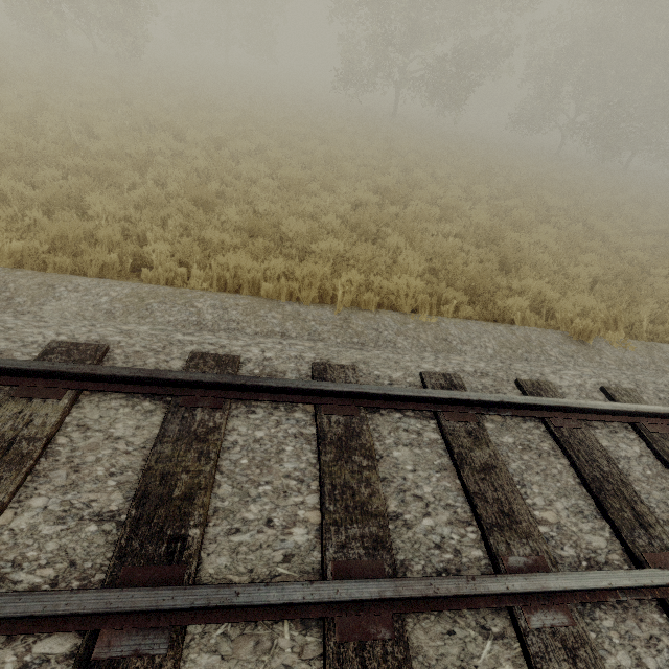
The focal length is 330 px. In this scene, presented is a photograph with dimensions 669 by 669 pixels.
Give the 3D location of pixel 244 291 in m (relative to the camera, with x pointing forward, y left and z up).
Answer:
(5.02, 1.36, 0.65)

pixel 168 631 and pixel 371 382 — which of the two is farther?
pixel 371 382

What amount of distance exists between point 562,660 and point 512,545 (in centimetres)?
61

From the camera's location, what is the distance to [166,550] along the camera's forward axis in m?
2.04

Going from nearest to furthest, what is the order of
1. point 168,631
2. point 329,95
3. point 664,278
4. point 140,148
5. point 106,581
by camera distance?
point 168,631 < point 106,581 < point 140,148 < point 664,278 < point 329,95

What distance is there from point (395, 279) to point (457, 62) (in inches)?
1018

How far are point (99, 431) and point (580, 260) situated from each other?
1074 cm

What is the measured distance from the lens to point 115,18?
19375 millimetres

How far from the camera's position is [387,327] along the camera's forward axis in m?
4.62

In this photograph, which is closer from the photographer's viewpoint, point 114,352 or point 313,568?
point 313,568

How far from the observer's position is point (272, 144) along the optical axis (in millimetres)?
12594

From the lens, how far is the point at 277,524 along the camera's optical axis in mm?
2316

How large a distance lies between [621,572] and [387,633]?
169 cm

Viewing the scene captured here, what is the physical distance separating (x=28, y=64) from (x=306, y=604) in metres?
23.2

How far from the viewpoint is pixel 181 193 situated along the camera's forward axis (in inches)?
275

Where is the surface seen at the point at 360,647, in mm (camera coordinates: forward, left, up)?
(1862, -143, -1743)

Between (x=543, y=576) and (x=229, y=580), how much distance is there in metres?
1.99

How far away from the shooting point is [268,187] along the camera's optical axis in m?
8.71

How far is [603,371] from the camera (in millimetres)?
4691

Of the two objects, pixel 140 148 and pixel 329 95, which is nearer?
pixel 140 148

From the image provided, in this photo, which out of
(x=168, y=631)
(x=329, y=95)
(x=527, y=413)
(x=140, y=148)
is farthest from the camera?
(x=329, y=95)

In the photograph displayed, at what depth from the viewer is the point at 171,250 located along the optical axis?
17.9 ft

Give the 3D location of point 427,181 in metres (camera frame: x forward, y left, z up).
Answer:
(12.66, -3.50, 5.79)
